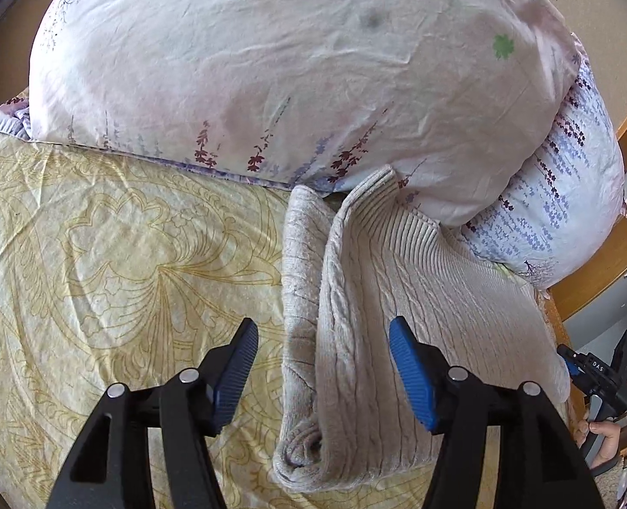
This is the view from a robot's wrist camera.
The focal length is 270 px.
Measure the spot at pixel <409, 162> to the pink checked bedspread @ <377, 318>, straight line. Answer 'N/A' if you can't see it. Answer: N/A
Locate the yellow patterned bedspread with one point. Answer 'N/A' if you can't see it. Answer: <109, 278>
